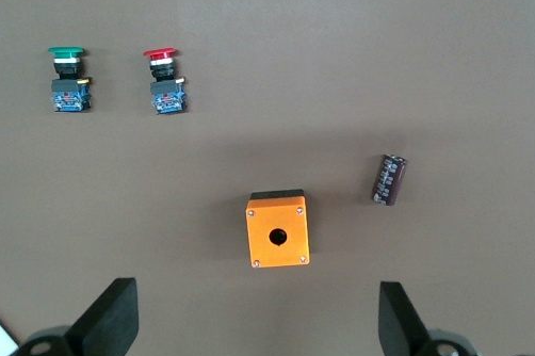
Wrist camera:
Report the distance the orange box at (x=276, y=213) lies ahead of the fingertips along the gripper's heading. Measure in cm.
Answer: 33 centimetres.
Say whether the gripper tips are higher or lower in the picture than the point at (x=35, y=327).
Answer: Higher.
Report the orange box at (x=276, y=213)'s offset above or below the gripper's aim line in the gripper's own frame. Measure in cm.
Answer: 7 centimetres down.
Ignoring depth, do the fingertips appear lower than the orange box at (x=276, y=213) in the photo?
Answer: Yes.
